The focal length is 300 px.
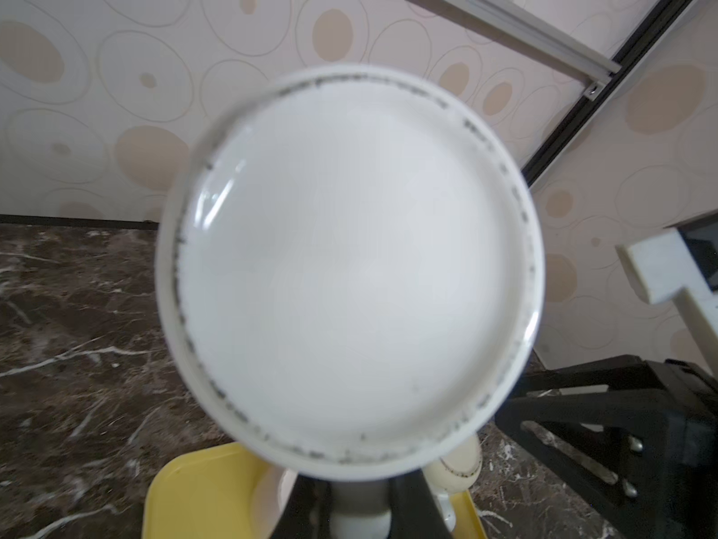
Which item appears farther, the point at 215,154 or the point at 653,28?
the point at 653,28

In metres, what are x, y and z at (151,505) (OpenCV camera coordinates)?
(-0.209, 0.221, 0.300)

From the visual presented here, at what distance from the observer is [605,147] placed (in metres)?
0.612

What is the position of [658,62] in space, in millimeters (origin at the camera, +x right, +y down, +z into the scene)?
(534, -345, 541)

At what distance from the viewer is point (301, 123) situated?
5.4 cm

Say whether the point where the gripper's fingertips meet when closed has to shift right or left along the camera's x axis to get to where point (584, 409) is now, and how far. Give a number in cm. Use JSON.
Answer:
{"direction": "right", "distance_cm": 11.7}

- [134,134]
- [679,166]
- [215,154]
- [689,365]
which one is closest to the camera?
[215,154]

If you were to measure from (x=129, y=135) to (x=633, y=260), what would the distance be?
22.58 inches

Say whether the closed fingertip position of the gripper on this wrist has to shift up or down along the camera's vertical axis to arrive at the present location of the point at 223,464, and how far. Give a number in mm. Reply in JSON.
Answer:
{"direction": "down", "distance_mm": 158}

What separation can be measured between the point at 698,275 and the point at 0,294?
0.642 meters

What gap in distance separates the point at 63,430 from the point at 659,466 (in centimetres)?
48.9

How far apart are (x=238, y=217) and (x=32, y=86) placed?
522 millimetres

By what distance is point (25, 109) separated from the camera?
37.4 centimetres

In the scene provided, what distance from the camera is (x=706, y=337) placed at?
0.140 m

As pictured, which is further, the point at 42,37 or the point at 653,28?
the point at 653,28

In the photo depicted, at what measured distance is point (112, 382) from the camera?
357 millimetres

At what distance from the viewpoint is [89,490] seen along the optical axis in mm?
298

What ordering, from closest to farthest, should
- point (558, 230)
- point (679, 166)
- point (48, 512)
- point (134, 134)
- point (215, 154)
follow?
1. point (215, 154)
2. point (48, 512)
3. point (134, 134)
4. point (679, 166)
5. point (558, 230)

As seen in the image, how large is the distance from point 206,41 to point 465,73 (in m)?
0.400

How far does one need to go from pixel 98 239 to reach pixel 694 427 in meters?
0.641

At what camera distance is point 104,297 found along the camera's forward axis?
41.2 centimetres

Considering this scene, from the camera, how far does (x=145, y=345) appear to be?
395 mm

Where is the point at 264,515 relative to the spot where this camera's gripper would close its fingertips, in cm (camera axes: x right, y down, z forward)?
(-9.1, 17.2, 19.7)

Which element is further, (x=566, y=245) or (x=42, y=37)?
(x=566, y=245)

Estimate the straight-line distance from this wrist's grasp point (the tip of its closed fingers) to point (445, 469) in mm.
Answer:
311

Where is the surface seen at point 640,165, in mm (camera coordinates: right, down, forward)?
(523, -181, 563)

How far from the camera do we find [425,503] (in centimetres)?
6.3
